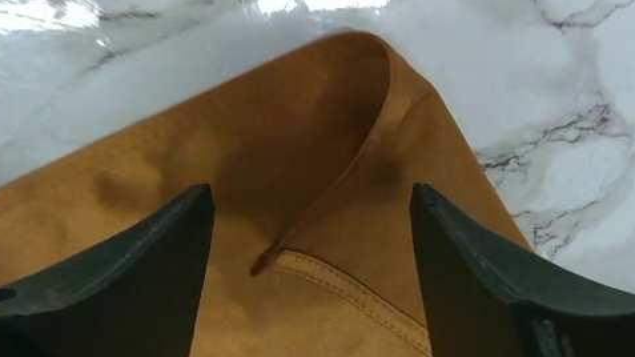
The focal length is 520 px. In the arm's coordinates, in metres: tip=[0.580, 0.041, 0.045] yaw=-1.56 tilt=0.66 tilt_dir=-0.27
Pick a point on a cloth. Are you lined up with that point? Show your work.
Cloth: pixel (310, 145)
Where the gripper would land, going straight down: (300, 178)
Offset right in the image ≈ 0.003 m
Offset up in the image ≈ 0.011 m
Image right, in the arm's axes = (cos(yaw), sin(yaw)) = (cos(-1.56), sin(-1.56)) = (0.011, -1.000)
Image up, in the arm's axes = (-sin(yaw), cos(yaw)) = (1.000, 0.011)
Move = offset right · image right + offset up · image up = 0.003 · (0.011, -1.000) + 0.011 · (1.000, 0.011) = (0.011, -0.003) m
New position = tip + move = (0.580, 0.041) + (0.011, -0.003) = (0.591, 0.038) m
Distance to move = √(0.011² + (-0.003)²) = 0.011 m
Lined up (within 0.02 m)? 0.011 < 0.02, so yes
